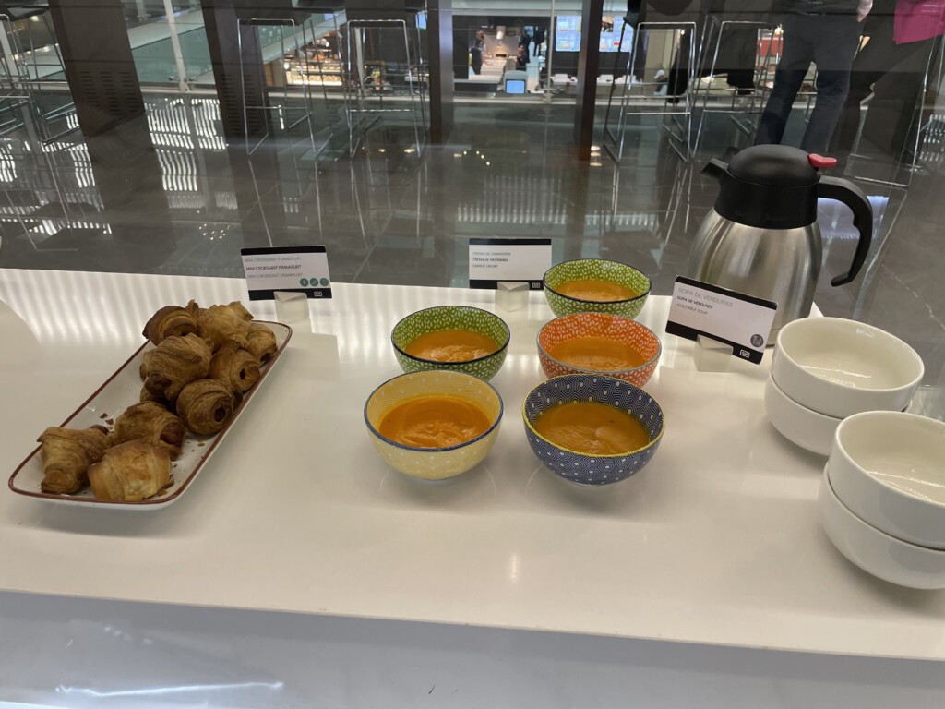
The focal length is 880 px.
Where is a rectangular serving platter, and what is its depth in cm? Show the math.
Pixel: (112, 409)
Endpoints: (17, 493), (291, 336)
Size in the image = sqrt((291 - 17)^2 + (493 - 336)^2) = 316 px
Real size: about 28.2 cm
Distance = focal length * real size / size in the image = 880 * 28.2 / 316 = 78.5 cm
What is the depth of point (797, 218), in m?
0.889
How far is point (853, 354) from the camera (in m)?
0.844
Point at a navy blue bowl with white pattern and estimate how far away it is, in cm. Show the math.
Pixel: (599, 395)
Endpoints: (521, 412), (662, 438)
Size in the image = sqrt((662 - 521)^2 + (438 - 412)^2) = 143 px
Real size: about 12.4 cm
Distance = focal length * real size / size in the image = 880 * 12.4 / 143 = 76.3 cm
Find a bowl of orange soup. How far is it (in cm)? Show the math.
Pixel: (434, 422)
Endpoints: (367, 426), (501, 419)
Size in the image = sqrt((501 - 367)^2 + (426 - 419)^2) = 134 px
Real size: about 11.8 cm
Distance = focal length * real size / size in the image = 880 * 11.8 / 134 = 77.5 cm
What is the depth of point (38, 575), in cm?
68.9
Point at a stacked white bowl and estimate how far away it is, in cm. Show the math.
Pixel: (834, 378)
Endpoints: (764, 401), (914, 352)
Size in the image = sqrt((914 - 764)^2 + (401 - 352)^2) = 158 px
Real size: about 14.2 cm
Distance = focal length * real size / size in the image = 880 * 14.2 / 158 = 79.1 cm
